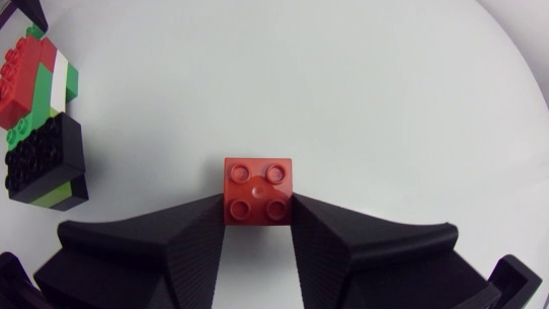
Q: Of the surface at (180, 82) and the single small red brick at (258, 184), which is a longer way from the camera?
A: the surface at (180, 82)
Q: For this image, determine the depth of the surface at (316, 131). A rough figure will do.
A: about 15 cm
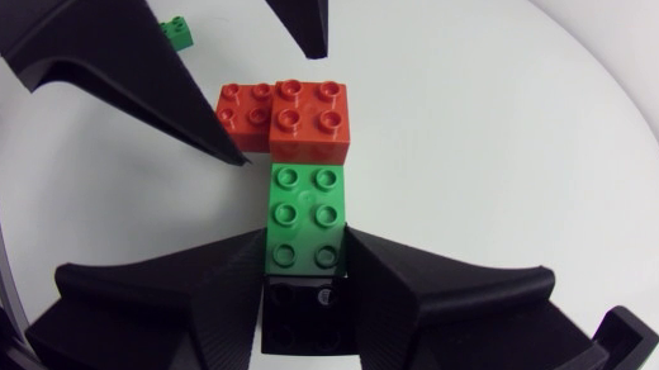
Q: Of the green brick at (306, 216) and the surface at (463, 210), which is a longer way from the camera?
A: the surface at (463, 210)
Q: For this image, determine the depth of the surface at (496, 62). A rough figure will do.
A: about 27 cm
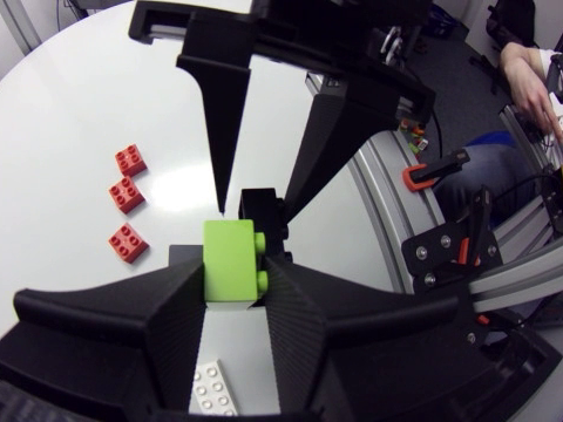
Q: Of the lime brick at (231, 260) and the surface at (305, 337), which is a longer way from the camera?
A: the lime brick at (231, 260)
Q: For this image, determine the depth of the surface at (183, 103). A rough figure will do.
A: about 34 cm
